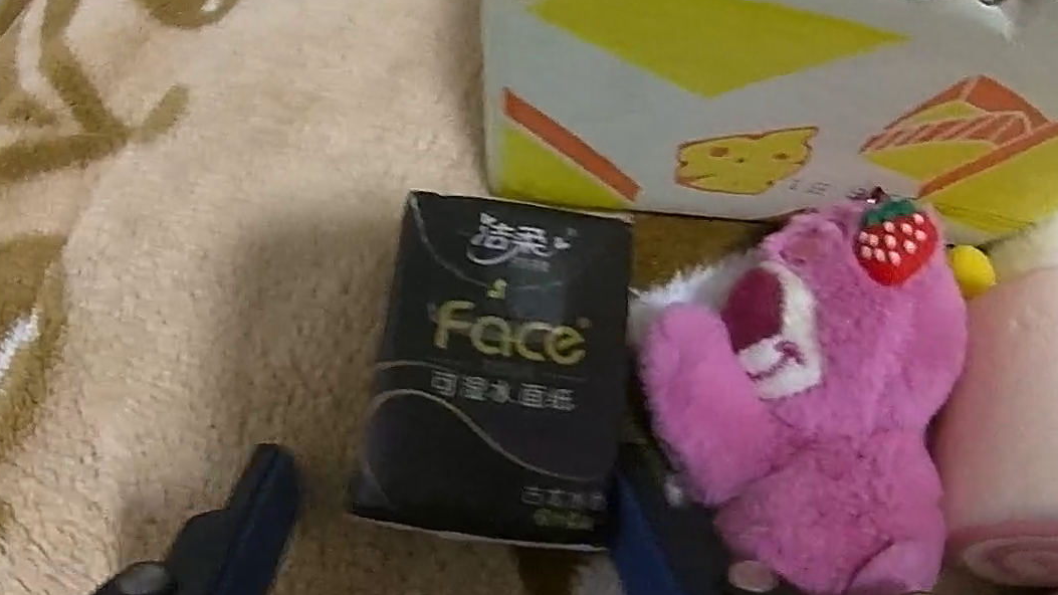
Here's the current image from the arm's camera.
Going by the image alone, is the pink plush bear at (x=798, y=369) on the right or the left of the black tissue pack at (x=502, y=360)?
right
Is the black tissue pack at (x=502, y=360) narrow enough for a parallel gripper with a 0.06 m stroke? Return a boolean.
true
